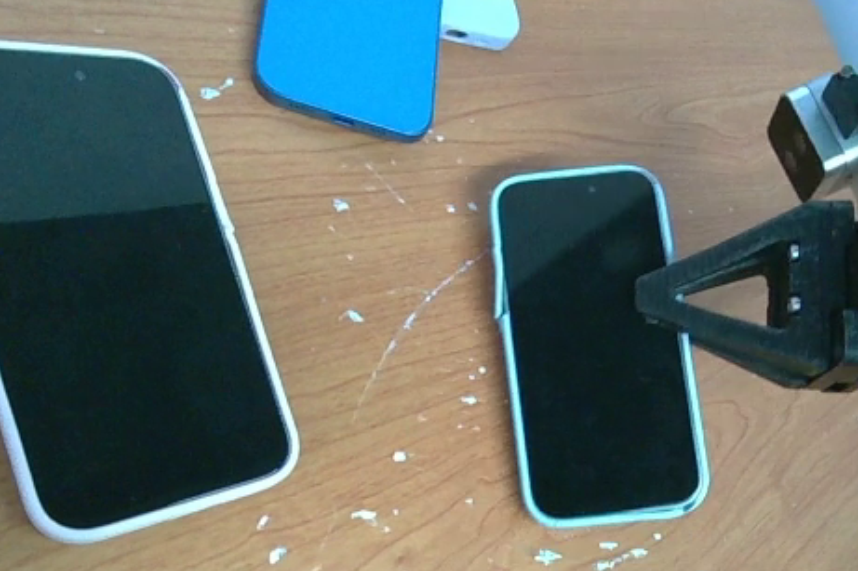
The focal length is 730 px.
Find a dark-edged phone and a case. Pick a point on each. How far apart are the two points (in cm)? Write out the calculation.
Dark-edged phone: at (347, 56), depth ≈ 28.9 cm
Case: at (670, 512), depth ≈ 29.5 cm
Difference in the image plane ≈ 22.4 cm
Depth difference = 29.5 − 28.9 = 0.6 cm
Distance = √(difference in the image plane² + depth difference²) = √(22.4² + 0.6²) = 22.4 cm
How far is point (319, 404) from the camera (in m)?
0.257
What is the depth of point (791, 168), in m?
0.323
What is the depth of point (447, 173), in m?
0.323
